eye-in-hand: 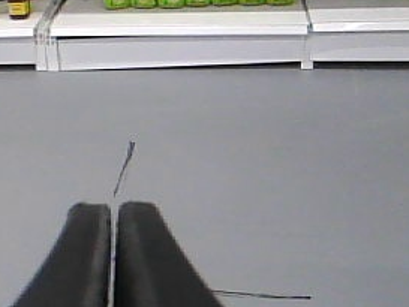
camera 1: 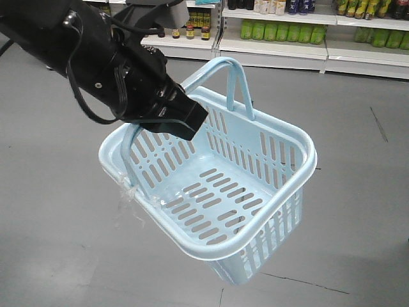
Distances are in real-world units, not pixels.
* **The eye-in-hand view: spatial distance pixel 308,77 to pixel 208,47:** 1 foot
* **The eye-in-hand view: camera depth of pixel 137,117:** 7 feet
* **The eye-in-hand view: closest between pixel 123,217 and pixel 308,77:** pixel 123,217
